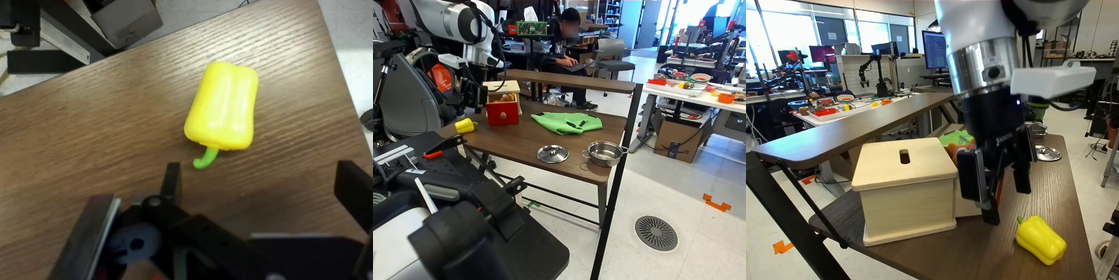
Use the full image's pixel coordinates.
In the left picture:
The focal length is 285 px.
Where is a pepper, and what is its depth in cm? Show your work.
Position in the image: (222, 107)
Edges: (216, 156), (224, 62)
Size in pixels = √((224 - 216)² + (156 - 62)²) = 94 px
True size ≈ 6.9 cm
Depth = focal length · true size / size in pixels = 285 · 6.9 / 94 = 20.9 cm
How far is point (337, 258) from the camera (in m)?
0.086
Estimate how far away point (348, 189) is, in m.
0.147
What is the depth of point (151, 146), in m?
0.230
